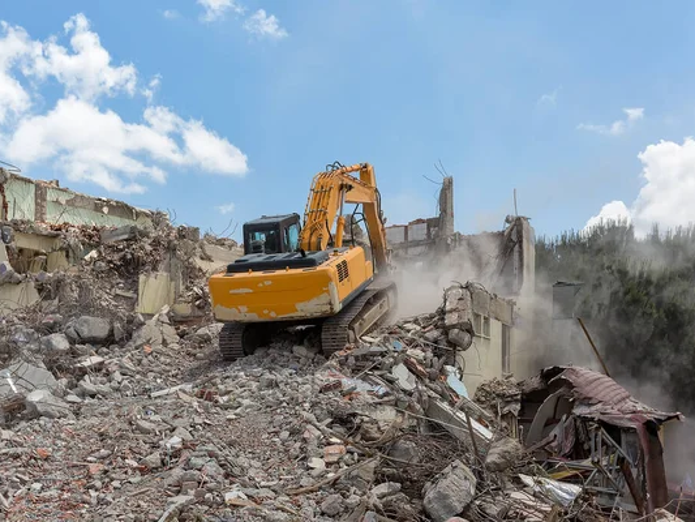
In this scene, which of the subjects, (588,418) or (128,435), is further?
(588,418)

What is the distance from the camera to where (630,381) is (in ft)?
66.3

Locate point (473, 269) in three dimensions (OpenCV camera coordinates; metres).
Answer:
(3.37, 0.23, 18.48)

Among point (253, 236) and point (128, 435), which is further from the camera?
point (253, 236)

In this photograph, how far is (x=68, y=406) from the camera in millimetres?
7622

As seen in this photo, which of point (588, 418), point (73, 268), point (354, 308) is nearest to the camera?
point (588, 418)

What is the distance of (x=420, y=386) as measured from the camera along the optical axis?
336 inches

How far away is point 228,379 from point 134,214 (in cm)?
1513

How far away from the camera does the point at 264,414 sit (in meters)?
7.13

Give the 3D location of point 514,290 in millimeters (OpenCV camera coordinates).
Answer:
(4141, 728, 17239)

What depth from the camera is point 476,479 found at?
5.97 meters

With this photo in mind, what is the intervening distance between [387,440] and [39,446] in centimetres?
317

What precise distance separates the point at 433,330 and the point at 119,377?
178 inches

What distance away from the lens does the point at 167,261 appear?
1372cm

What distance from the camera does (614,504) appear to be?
270 inches

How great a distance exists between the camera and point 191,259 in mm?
14009

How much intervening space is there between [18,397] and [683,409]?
1922 cm

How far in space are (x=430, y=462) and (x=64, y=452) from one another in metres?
3.29

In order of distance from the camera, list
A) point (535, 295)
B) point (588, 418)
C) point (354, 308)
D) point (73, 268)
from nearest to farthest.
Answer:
point (588, 418) → point (354, 308) → point (73, 268) → point (535, 295)

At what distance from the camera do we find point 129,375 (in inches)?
358

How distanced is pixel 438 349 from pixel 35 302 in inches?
321

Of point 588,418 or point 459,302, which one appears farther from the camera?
point 459,302

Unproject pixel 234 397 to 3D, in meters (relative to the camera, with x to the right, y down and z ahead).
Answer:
(-1.25, 1.50, 7.63)
